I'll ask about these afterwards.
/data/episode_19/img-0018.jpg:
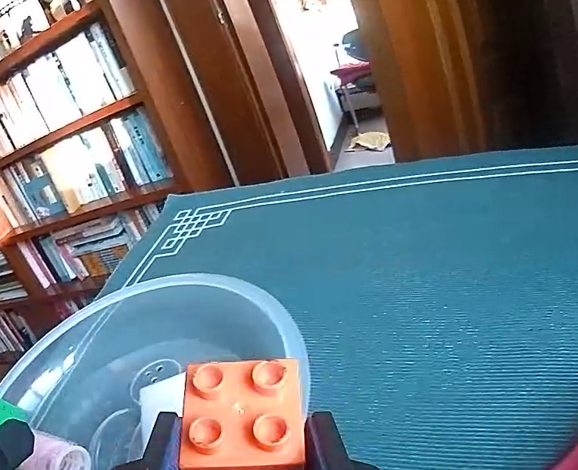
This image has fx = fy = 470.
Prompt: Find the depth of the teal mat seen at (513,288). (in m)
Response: Around 0.254 metres.

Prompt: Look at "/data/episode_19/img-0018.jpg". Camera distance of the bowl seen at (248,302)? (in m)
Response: Around 0.258 metres.

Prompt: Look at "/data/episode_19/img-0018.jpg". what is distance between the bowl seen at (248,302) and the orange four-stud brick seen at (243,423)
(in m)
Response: Around 0.154 metres.

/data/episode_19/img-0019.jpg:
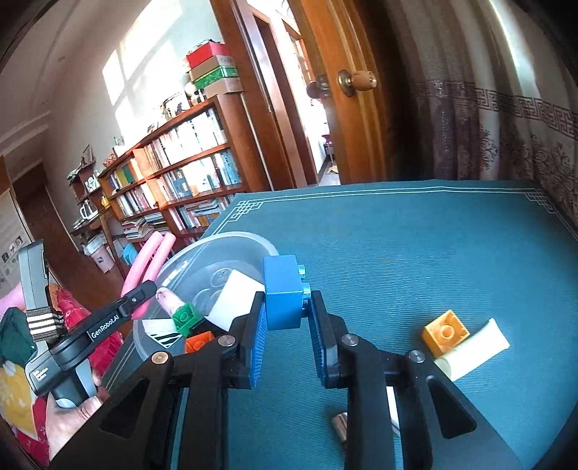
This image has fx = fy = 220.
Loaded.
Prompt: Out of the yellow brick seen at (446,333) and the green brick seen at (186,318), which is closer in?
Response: The yellow brick.

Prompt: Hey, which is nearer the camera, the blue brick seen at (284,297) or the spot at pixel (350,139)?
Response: The blue brick seen at (284,297).

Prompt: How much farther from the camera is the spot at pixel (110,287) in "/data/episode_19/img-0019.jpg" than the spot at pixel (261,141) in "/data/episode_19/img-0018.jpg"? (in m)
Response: 0.583 metres.

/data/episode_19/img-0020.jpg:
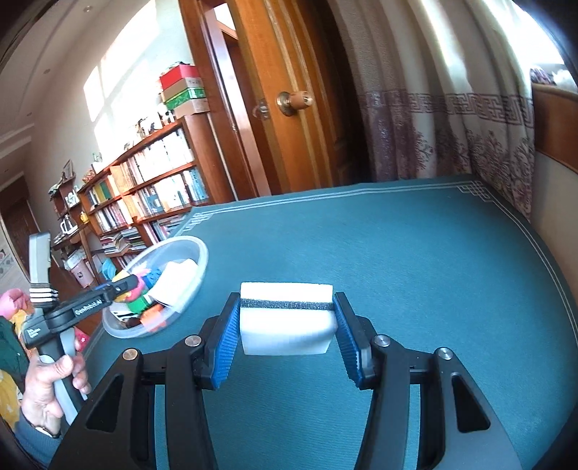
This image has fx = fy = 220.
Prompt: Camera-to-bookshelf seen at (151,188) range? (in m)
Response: Around 1.296 metres.

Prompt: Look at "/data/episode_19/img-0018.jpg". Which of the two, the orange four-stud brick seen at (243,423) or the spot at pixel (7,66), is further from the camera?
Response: The spot at pixel (7,66).

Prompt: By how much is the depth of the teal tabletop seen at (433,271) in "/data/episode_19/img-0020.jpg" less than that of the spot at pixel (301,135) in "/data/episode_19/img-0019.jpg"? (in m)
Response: 1.853 metres.

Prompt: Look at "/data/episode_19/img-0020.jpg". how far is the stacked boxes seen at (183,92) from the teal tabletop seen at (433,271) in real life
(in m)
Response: Around 1.308 metres.

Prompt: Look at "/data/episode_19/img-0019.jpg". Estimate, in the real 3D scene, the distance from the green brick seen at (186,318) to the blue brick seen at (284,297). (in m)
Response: Around 0.184 metres.

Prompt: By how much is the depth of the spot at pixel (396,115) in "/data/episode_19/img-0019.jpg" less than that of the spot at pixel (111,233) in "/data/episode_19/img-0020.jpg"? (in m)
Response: 0.990 metres.

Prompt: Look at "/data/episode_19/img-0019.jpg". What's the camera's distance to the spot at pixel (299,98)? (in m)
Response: Around 2.154 metres.

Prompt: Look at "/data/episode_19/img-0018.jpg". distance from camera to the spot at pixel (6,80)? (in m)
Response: Around 1.132 metres.

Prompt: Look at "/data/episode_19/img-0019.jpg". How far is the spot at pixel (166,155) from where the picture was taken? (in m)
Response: Around 1.234 metres.

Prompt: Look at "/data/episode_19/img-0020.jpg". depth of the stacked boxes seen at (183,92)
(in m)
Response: Around 0.908 metres.

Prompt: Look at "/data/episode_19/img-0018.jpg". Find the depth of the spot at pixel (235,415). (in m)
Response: Around 0.107 metres.

